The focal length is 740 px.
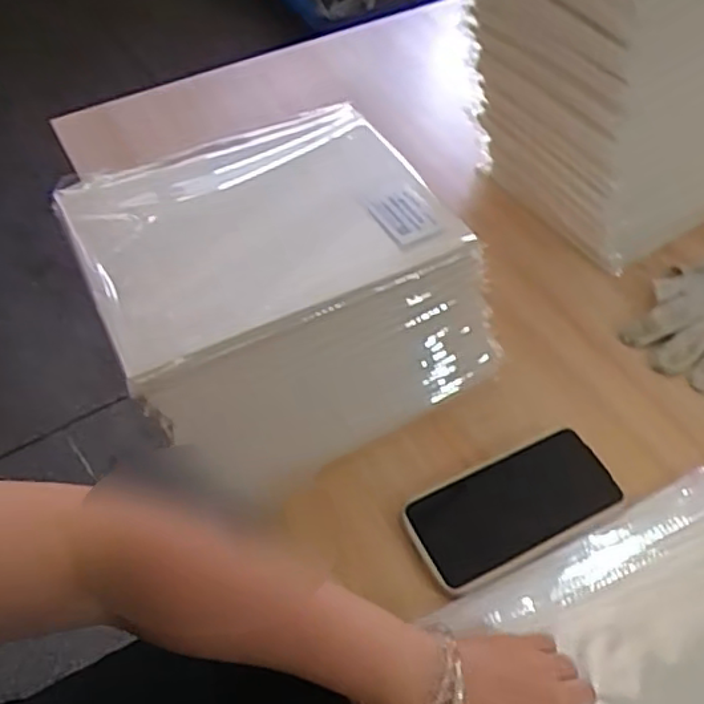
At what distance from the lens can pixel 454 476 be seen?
57.9 cm

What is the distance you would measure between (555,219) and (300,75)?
411 mm

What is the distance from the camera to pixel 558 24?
604 mm

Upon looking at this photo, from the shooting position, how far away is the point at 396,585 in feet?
1.747

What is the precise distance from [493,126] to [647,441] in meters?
0.353

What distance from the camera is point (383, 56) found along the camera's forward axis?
3.156ft

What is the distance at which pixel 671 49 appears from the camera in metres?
0.563

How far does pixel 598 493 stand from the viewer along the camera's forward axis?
1.846 feet

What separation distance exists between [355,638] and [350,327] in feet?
0.678

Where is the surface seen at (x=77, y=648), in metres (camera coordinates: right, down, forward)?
(-0.214, 0.232, 0.581)

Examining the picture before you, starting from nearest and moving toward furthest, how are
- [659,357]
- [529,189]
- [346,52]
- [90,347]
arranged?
[659,357] → [529,189] → [346,52] → [90,347]

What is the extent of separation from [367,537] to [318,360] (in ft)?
0.455

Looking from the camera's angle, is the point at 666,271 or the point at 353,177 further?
the point at 666,271

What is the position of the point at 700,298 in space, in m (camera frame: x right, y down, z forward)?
(0.320, -0.049, 0.683)

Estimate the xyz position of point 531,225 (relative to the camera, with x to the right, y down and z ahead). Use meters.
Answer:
(0.180, -0.127, 0.745)

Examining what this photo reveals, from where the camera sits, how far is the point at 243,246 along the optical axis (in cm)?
52.9

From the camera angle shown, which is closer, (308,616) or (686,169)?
(308,616)

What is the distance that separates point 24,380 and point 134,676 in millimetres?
1183

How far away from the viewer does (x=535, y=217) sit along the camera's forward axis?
744 mm

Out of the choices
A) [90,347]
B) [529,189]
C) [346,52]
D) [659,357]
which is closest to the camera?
[659,357]

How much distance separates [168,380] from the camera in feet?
1.528

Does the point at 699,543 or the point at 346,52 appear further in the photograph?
the point at 346,52

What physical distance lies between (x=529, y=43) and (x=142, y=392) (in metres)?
0.448
